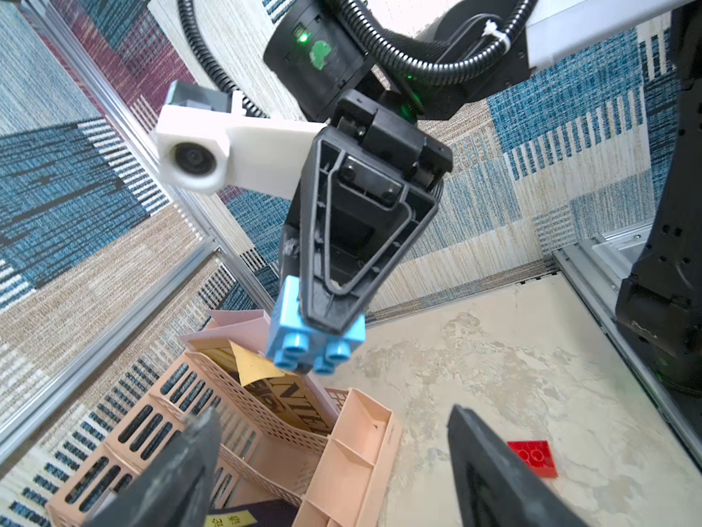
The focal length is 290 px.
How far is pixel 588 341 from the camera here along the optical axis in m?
0.48

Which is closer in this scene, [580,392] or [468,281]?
[580,392]

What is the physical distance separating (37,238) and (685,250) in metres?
0.85

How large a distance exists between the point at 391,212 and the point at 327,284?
48 mm

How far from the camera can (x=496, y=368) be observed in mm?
523

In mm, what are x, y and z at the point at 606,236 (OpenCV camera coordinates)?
(508, -50, 605)

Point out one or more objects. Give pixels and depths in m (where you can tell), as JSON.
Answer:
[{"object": "light blue lego brick", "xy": [314, 340], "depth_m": 0.115}, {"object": "red brick", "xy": [532, 458]}]

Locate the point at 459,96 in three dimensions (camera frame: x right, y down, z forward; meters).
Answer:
(0.068, -0.099, 0.186)

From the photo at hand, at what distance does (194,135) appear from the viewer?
0.13 metres

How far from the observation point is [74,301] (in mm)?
489

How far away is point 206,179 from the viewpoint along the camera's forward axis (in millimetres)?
148

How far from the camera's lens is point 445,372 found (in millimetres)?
567

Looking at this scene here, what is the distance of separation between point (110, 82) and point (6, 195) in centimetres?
32.1

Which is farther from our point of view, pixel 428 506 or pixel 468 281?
pixel 468 281

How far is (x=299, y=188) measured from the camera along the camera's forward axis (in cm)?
15.3

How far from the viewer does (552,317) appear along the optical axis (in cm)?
54.3

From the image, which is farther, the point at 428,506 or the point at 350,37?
the point at 428,506

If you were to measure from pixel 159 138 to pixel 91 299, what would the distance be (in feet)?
1.80
